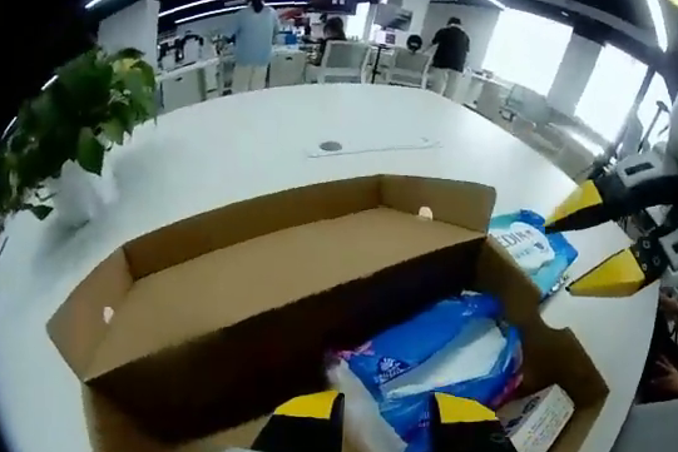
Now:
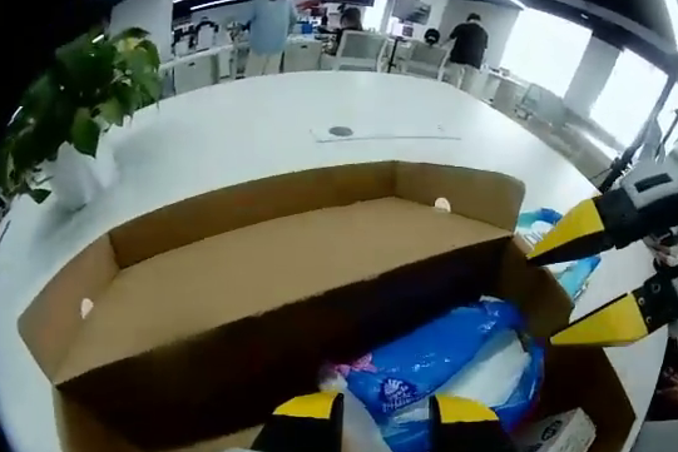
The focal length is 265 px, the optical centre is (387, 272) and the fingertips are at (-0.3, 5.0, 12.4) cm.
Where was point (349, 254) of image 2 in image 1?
[347, 258]
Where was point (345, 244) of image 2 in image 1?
[343, 251]
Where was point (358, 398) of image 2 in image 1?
[358, 376]
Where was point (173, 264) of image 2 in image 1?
[185, 275]
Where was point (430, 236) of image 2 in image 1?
[415, 239]
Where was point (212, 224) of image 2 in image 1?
[219, 238]
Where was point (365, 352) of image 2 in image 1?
[364, 340]
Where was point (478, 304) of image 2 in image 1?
[459, 298]
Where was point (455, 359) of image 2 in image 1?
[441, 340]
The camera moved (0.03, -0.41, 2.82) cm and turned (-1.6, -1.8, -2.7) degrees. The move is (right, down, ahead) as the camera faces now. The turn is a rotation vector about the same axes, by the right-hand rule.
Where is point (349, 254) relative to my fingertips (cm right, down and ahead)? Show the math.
Same point in image 1: (347, 258)
Lens distortion: small
With the camera's turn undone = (347, 258) rotated by (1.6, 1.8, 2.7) degrees = (356, 249)
Parallax in x = 356 − 349 = 7 px, too small to triangulate
Depth by eye ≈ 13.5 cm
Right of the camera = (x − centre x) × depth ÷ focal length = (349 − 387) × 13.5 ÷ 265 = -1.9 cm
Down from the camera = (y − centre y) × depth ÷ focal length = (254 − 272) × 13.5 ÷ 265 = -0.9 cm
From the fingertips = (right, down, depth) − fingertips = (-1.9, -0.9, 13.5) − (-0.3, 5.0, 12.4) = (-1.6, -5.9, 1.1) cm
Between the fingers? no
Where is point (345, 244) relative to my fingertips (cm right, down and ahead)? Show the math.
Same point in image 1: (343, 251)
Lens distortion: small
With the camera's turn undone = (343, 251) rotated by (1.6, 1.8, 2.7) degrees = (353, 242)
Parallax in x = 353 − 345 = 8 px, too small to triangulate
Depth by eye ≈ 14.8 cm
Right of the camera = (x − centre x) × depth ÷ focal length = (345 − 387) × 14.8 ÷ 265 = -2.3 cm
Down from the camera = (y − centre y) × depth ÷ focal length = (244 − 272) × 14.8 ÷ 265 = -1.6 cm
From the fingertips = (right, down, depth) − fingertips = (-2.3, -1.6, 14.8) − (-0.3, 5.0, 12.4) = (-2.0, -6.6, 2.4) cm
Between the fingers? no
